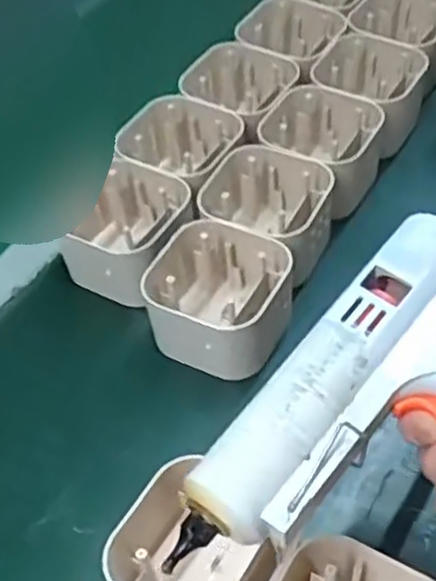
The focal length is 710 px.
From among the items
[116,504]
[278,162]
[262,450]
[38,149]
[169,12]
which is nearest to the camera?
[262,450]

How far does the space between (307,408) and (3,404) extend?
0.296 metres

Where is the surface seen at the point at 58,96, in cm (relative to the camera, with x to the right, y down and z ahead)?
(-20.1, -24.3, 97.0)

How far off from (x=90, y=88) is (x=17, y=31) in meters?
0.101

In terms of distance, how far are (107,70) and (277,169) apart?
1.487 feet

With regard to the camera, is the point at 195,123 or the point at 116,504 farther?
the point at 195,123

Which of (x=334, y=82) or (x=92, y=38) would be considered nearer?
(x=334, y=82)

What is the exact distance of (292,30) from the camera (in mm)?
705

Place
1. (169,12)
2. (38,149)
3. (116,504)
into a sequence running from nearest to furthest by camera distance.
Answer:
(116,504)
(169,12)
(38,149)

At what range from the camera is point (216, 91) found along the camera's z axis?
661 mm

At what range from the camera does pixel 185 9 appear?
889 mm

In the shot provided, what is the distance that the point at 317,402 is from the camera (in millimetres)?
275

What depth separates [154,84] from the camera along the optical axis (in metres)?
0.958

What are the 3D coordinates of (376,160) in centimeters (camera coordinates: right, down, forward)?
(13.5, -10.9, 61.2)

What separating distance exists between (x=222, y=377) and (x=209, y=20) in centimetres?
54.5

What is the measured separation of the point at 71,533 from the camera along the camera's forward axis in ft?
1.399

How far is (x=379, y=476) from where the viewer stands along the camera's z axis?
1.429 ft

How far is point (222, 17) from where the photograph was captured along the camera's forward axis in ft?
2.908

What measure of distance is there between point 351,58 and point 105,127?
1.410ft

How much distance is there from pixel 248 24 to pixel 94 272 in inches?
11.25

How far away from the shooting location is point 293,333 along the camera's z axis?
0.551m

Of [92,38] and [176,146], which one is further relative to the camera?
[92,38]

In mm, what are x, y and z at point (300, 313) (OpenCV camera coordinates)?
(67, 19, 562)
